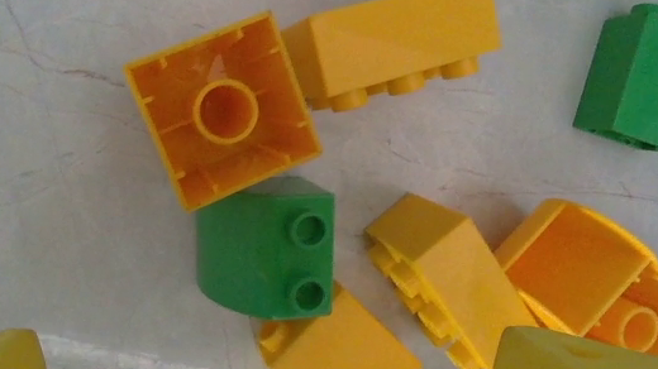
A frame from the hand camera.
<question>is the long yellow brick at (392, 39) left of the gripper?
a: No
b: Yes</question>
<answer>a</answer>
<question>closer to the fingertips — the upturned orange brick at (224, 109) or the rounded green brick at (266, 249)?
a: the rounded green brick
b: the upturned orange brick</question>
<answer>a</answer>
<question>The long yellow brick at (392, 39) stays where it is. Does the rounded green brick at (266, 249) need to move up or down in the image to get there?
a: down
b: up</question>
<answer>b</answer>
